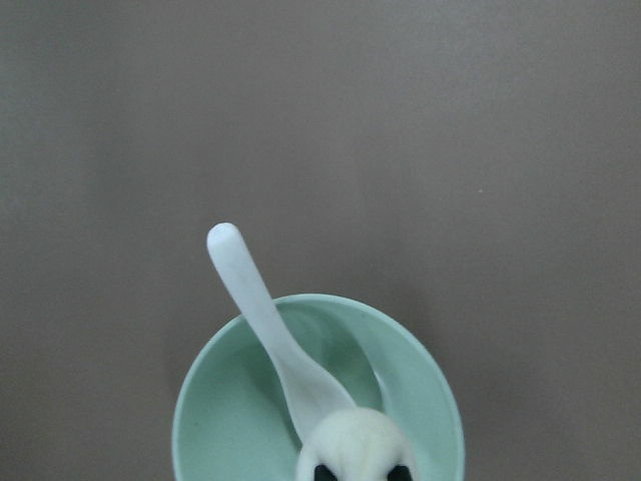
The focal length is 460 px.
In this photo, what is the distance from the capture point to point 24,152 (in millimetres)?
324

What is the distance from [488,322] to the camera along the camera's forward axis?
0.855ft

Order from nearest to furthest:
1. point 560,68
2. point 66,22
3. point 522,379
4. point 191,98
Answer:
point 522,379
point 560,68
point 191,98
point 66,22

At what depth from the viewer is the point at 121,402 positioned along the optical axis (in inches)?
11.15

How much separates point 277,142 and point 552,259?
0.178 meters

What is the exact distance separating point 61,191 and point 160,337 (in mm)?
124

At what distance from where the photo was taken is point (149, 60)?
0.322 m

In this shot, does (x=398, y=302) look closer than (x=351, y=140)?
Yes

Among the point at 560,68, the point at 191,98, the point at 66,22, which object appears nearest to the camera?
the point at 560,68

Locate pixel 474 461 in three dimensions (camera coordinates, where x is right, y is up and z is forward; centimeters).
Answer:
(8.2, -12.0, 25.0)

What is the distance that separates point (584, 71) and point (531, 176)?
2.90 inches

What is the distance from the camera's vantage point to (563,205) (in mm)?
266

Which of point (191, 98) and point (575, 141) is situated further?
point (191, 98)

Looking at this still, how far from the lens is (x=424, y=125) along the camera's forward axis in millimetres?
286

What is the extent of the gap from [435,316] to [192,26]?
0.253m

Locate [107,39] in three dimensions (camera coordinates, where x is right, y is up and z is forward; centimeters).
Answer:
(-15.3, 14.2, 33.0)

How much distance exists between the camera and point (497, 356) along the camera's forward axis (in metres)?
0.257

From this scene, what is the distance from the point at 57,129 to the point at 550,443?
0.366 m

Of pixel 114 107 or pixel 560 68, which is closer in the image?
pixel 560 68

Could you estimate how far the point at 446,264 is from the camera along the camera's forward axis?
270 mm

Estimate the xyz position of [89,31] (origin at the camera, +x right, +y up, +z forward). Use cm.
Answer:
(-16.8, 15.0, 33.4)

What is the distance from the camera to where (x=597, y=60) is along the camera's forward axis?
10.94 inches

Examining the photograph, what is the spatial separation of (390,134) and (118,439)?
249 millimetres
